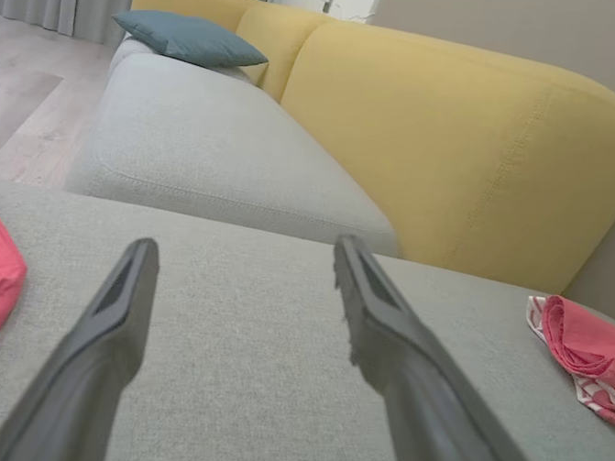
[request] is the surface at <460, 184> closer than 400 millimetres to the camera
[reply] no
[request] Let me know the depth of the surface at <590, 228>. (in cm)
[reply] 83.7 centimetres
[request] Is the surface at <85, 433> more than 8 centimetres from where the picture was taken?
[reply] no
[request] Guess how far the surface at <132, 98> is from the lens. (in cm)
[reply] 89.5 centimetres
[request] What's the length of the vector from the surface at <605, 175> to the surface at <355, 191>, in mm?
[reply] 406 millimetres
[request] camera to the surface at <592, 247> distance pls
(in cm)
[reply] 87.1 centimetres
